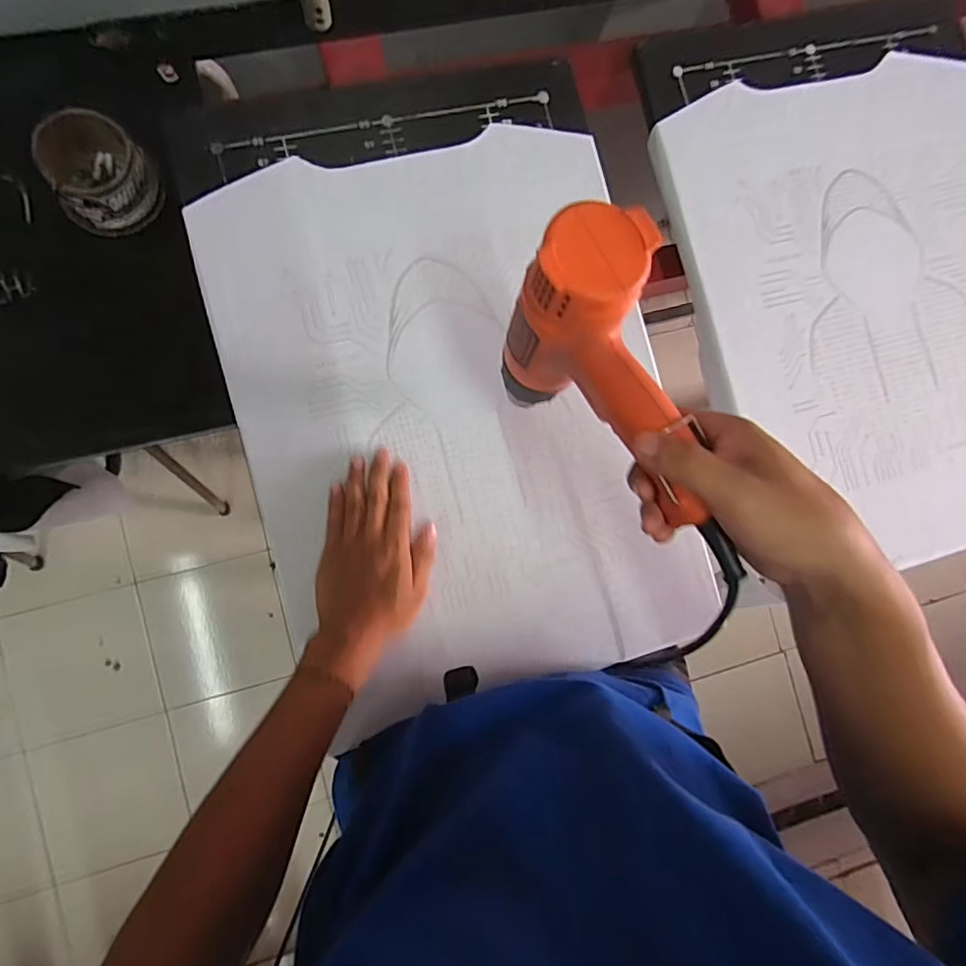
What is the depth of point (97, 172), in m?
0.52
